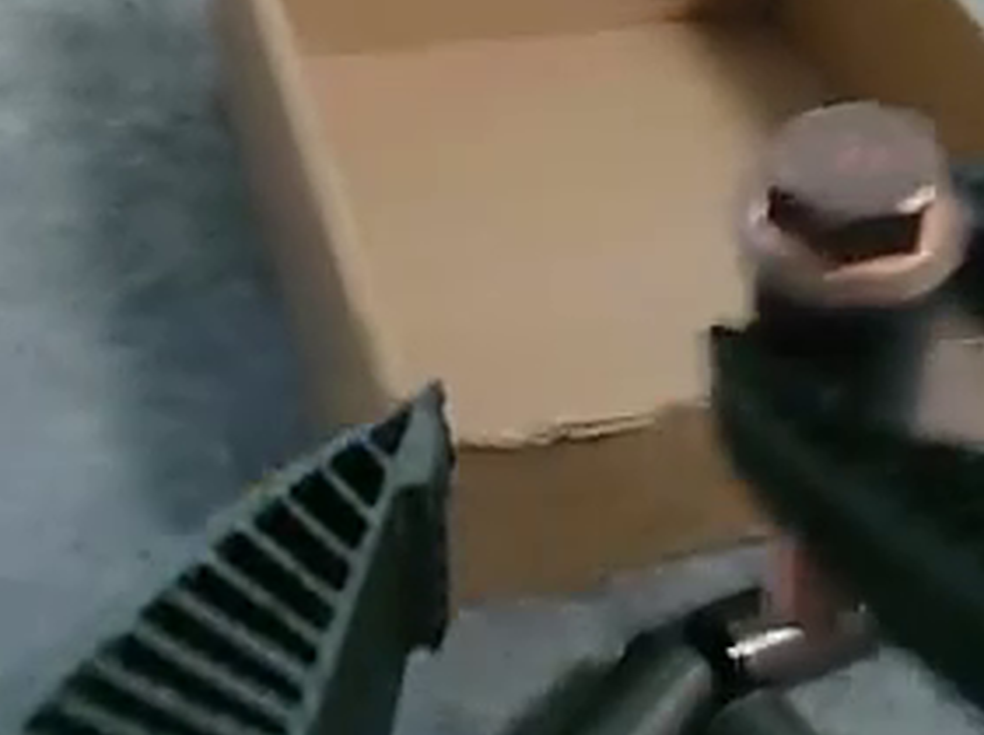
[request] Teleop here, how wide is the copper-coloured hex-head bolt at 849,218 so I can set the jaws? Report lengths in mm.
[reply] Approx. 18 mm
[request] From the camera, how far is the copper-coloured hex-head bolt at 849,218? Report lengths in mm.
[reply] Approx. 127 mm
